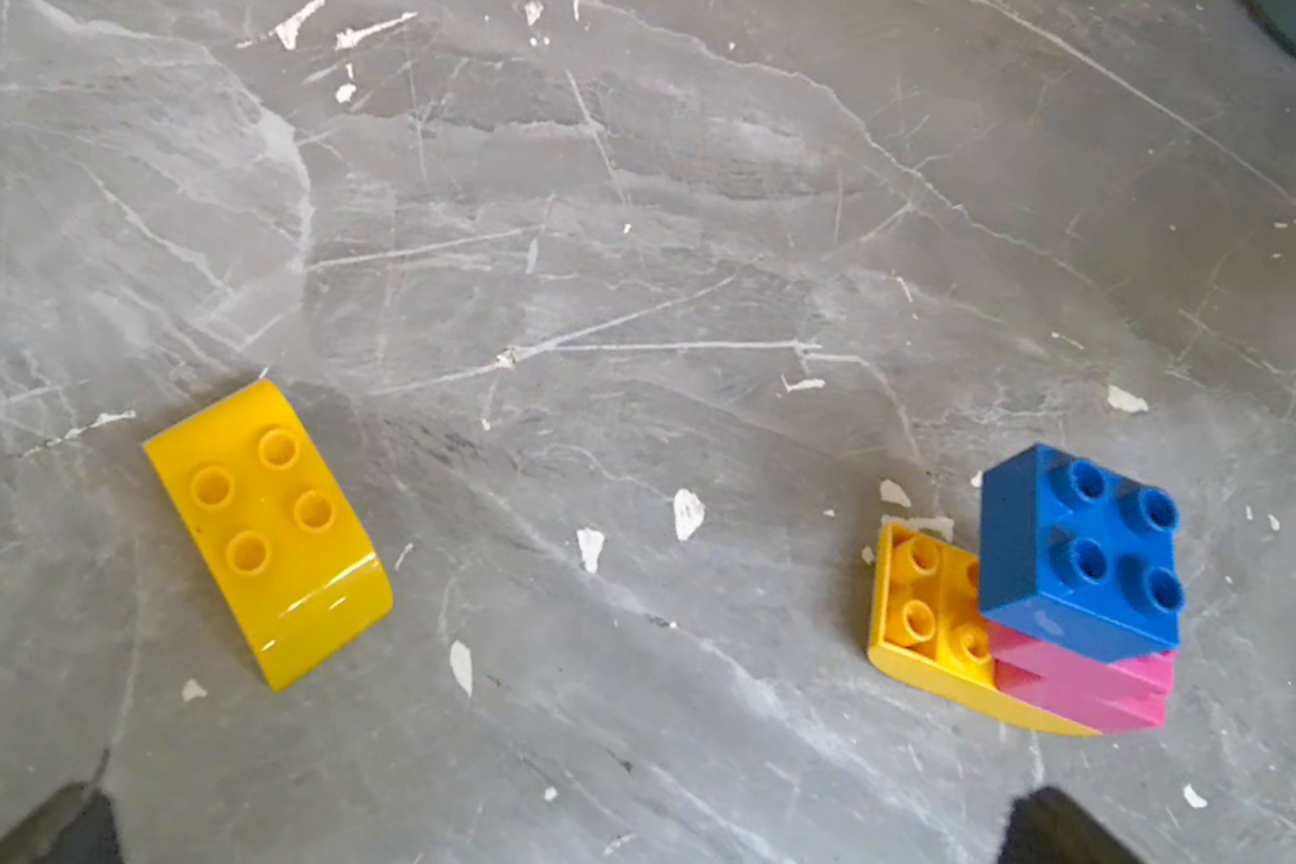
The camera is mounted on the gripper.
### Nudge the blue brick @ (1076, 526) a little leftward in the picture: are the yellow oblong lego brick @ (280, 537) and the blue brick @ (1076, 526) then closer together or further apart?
closer together

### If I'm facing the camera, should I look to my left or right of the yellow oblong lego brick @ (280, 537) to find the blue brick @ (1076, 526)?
left

